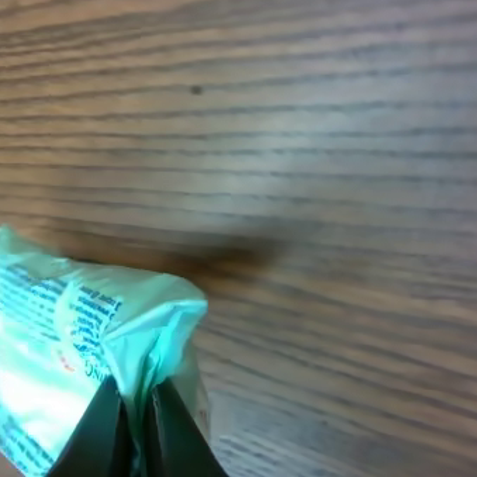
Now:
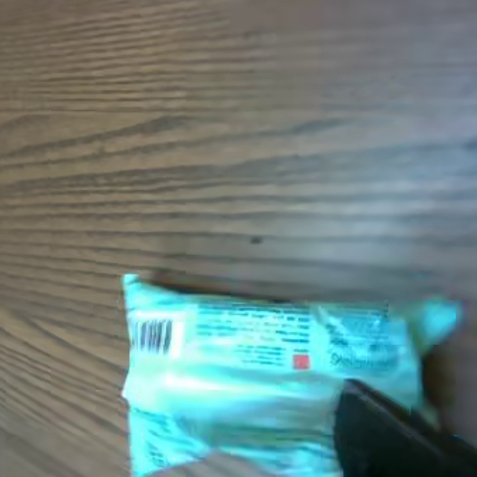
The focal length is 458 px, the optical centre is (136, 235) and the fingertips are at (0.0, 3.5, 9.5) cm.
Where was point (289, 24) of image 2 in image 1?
out of view
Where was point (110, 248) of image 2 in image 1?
[28, 116]
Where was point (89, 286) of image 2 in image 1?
[2, 163]
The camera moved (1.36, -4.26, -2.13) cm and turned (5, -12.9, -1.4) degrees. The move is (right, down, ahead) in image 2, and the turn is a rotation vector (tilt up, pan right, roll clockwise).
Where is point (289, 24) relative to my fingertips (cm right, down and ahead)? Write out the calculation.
Match in image 1: out of view, so can't triangulate
Depth ≈ 19.3 cm
Right of the camera = (x - centre x) · depth / focal length = (289 - 136) · 19.3 / 458 = 6.4 cm
Down from the camera = (y - centre y) · depth / focal length = (24 - 235) · 19.3 / 458 = -8.9 cm
Offset = (right, down, depth) - fingertips = (6.4, -8.9, 19.3) - (0.0, 3.5, 9.5) = (6.4, -12.4, 9.8) cm
Between the fingers? no
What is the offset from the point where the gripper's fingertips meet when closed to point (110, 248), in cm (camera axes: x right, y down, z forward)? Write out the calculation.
Match in image 1: (28, 116)
Lens distortion: small
Corrected for the turn = (28, 116) rotated by (-5, 12.9, 1.4) degrees = (136, 159)
Disparity in y = 159 - 248 = -89 px
Pixels from centre = 159 - 235 = -76 px
Depth = (focal length · move down - pixels from centre · move ahead) / disparity = (458 · (-4.26) - (-76) · (-2.13)) / (-89) = (-1951.08 - 161.88) / (-89) = -2112.96 / (-89) = 23.7 cm
Right of the camera = (x - centre x) · depth / focal length = (110 - 136) · 23.7 / 458 = -1.3 cm
Down from the camera = (y - centre y) · depth / focal length = (248 - 235) · 23.7 / 458 = 0.7 cm
Offset = (right, down, depth) - fingertips = (-1.3, 0.7, 23.7) - (0.0, 3.5, 9.5) = (-1.3, -2.8, 14.2) cm
Between the fingers? no
